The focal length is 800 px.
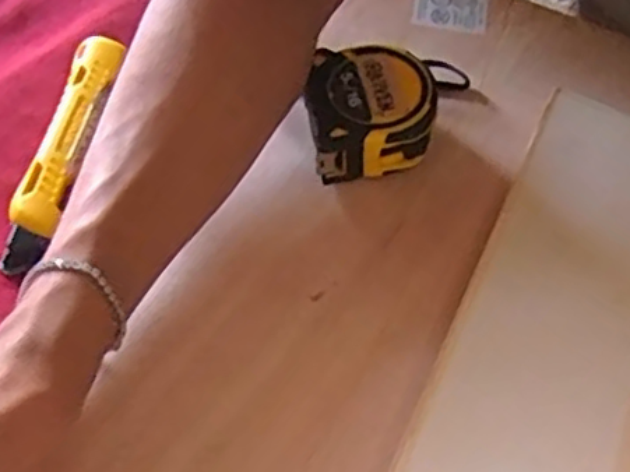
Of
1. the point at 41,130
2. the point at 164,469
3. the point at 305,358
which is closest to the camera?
the point at 164,469

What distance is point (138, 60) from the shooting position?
0.360 m

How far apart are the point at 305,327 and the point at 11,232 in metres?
0.151

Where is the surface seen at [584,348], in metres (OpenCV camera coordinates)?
(0.122, 0.051, 0.362)

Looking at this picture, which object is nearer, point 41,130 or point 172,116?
point 172,116

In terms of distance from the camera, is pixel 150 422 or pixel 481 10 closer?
pixel 150 422

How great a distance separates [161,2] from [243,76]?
0.175 feet

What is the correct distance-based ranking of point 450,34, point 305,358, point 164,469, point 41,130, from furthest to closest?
point 450,34 → point 41,130 → point 305,358 → point 164,469

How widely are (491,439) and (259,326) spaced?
114 millimetres

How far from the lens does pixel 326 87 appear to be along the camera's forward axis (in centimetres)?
40.5

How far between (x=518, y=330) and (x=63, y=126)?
0.817 ft

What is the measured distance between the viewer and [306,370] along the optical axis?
1.170 feet

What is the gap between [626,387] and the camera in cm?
35.3

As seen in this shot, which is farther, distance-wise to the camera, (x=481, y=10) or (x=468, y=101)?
(x=481, y=10)

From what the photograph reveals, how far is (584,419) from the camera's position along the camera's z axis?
1.128 feet

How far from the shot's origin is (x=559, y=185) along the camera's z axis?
1.357ft

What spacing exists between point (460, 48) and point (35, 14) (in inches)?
9.97

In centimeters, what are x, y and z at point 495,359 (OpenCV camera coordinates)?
(8.0, 5.5, 35.5)

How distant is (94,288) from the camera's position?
320 millimetres

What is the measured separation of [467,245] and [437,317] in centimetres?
4.6

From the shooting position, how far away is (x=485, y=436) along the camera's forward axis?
33.7cm

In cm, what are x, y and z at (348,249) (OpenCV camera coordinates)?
(1.6, 0.7, 39.4)

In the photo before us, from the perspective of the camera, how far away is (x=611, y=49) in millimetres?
487
